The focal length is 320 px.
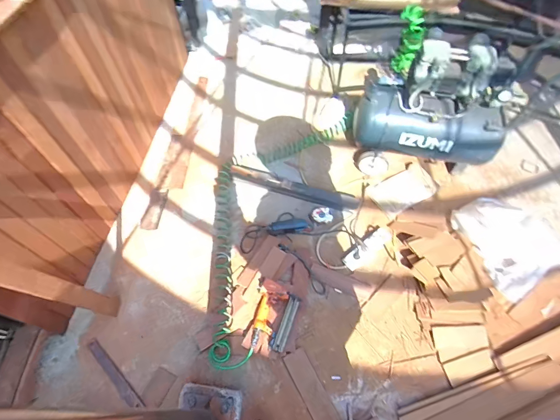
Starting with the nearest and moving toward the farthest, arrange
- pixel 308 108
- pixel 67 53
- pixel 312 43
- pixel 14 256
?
pixel 14 256, pixel 67 53, pixel 308 108, pixel 312 43

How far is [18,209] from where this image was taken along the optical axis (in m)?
0.99

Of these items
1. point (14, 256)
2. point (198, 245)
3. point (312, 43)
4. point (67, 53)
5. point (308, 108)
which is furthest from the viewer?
point (312, 43)

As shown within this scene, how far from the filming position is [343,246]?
1.47 meters

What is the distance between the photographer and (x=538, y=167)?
1.75 metres

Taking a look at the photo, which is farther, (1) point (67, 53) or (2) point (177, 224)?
(2) point (177, 224)

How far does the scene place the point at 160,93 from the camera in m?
1.87

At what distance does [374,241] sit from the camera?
1445mm

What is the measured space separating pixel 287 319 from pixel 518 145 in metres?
1.61

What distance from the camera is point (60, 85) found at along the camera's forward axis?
1.11 metres

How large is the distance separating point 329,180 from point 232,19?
1.73m

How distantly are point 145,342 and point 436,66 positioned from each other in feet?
5.14

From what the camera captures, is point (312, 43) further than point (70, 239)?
Yes

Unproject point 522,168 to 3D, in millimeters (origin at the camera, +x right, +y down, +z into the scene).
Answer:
(1291, -219, 1719)

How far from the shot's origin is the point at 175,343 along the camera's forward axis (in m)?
1.23

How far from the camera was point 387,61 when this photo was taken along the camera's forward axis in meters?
2.19

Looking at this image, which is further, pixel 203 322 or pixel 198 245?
pixel 198 245

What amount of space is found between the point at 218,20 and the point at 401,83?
1533 mm

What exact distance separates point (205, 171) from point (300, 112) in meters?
0.75

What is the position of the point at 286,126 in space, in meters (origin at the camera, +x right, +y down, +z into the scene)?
(0.038, -0.482, 1.876)

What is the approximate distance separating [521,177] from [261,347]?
61.09 inches

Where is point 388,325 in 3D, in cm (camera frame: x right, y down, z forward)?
(42.9, 45.8, 127.6)

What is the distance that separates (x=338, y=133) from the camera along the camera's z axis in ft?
5.97
